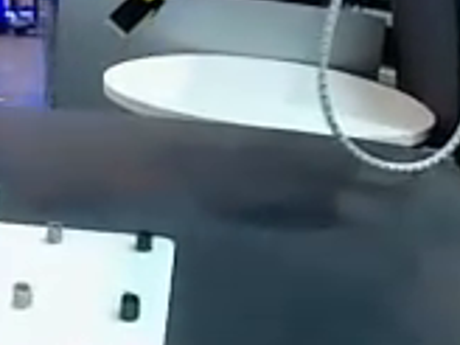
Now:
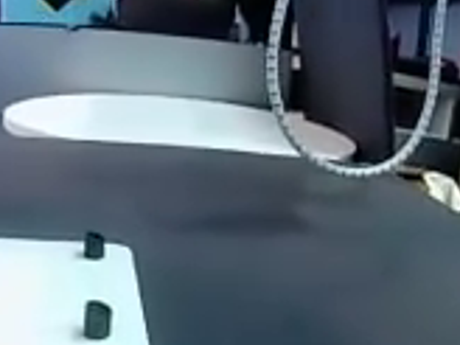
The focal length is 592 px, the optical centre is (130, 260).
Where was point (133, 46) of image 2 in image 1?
[232, 9]
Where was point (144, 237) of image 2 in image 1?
[198, 226]
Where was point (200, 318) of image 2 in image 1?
[215, 307]
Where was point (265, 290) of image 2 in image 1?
[277, 284]
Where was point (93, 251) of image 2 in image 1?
[143, 245]
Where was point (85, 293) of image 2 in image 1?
[127, 283]
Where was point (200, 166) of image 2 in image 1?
[266, 151]
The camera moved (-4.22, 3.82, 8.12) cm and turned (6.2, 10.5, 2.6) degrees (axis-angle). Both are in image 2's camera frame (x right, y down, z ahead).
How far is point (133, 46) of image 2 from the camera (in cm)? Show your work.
Same point in image 1: (232, 9)
Lens distortion: too large to triangulate
Estimated depth ≈ 134.3 cm
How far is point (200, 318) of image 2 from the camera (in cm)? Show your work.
Same point in image 1: (215, 307)
Lens distortion: small
Without the rotation = (215, 307) rotated by (-6.2, -10.5, -2.6) degrees = (110, 370)
Shift in x = 110 - 200 = -90 px
Pixels from centre = 110 - 130 = -20 px
Depth = (focal length * move right - pixels from centre * move ahead) / shift = (592 * (-4.22) - (-20) * 8.12) / (-90) = (-2498.24 - (-162.4)) / (-90) = -2335.84 / (-90) = 26.0 cm
